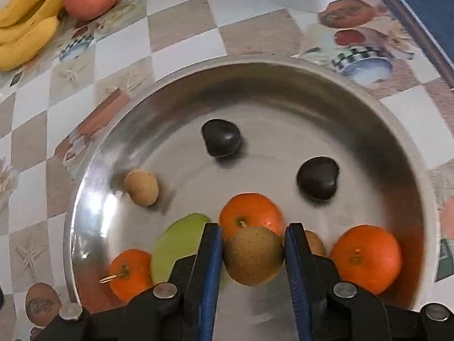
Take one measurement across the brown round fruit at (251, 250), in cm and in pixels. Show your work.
Physical size ≈ 2.5 cm
Edge pixels: (247, 226), (259, 284)
Size in the image = √((259 − 247)² + (284 − 226)²) = 59 px
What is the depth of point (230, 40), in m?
0.26
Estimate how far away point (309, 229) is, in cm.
18.7
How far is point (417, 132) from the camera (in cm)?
19.4
